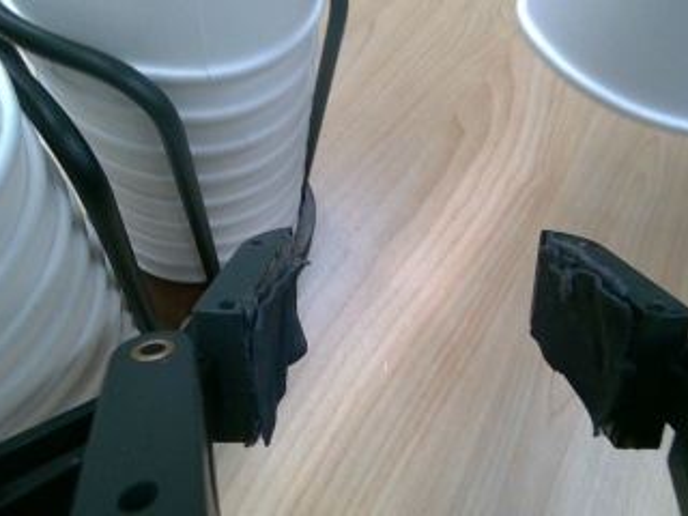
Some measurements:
Not the pixel distance, the real one: how far is pixel (312, 142) from pixel (185, 185)? I need it in centimetres. Format: JSON
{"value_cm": 8.2}
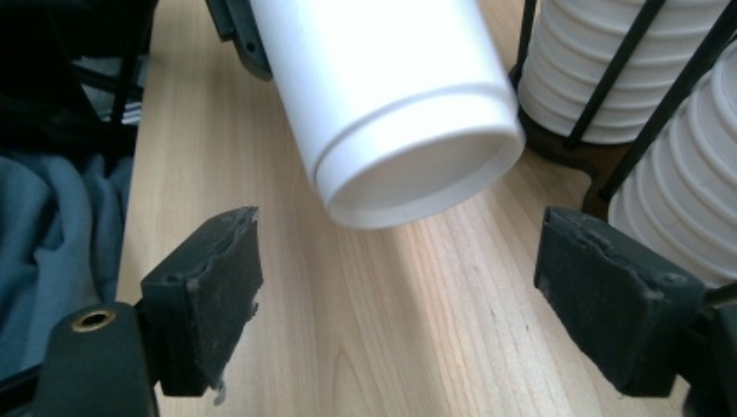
Not the pixel distance, the real one: how far is pixel (617, 110) from pixel (127, 228)? I need it in centimetres. Format: JSON
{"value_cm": 29.9}
